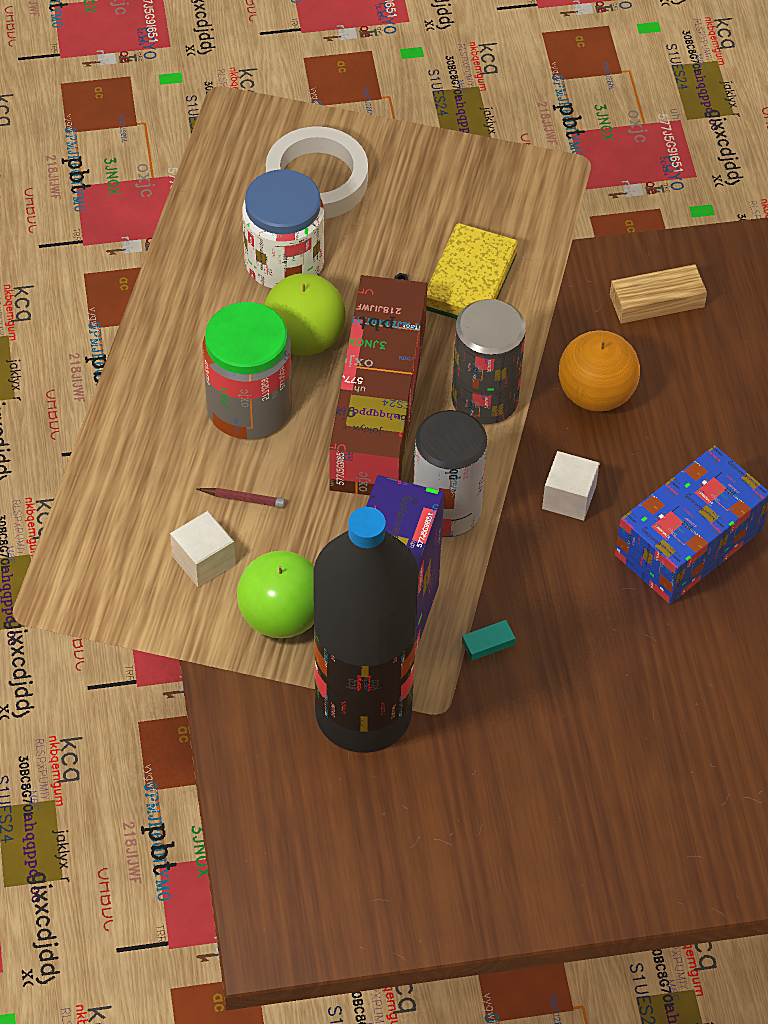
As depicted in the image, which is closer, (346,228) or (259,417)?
(259,417)

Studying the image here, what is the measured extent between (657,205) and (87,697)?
107.5cm

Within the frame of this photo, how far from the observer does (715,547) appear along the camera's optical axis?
2.439 meters

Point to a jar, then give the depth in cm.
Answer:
(282, 226), 257.0 cm

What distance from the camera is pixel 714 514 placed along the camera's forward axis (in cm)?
243.5

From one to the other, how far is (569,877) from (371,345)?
1.837 ft

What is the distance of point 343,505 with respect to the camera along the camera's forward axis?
2511 mm

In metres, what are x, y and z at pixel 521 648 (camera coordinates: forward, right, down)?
(2.427, 0.127, 0.126)

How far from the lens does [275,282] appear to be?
2638 mm

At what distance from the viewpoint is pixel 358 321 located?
254.5cm

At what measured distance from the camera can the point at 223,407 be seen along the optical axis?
98.91 inches

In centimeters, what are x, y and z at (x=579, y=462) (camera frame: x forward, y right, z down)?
(249.2, 18.5, -4.7)

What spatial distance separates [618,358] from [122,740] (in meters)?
0.927

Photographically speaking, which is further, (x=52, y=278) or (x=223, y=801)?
(x=52, y=278)

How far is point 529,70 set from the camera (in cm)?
376.0

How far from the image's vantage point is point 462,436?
7.901 feet

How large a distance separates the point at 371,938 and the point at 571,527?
1.525 ft

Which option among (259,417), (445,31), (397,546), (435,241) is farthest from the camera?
(445,31)
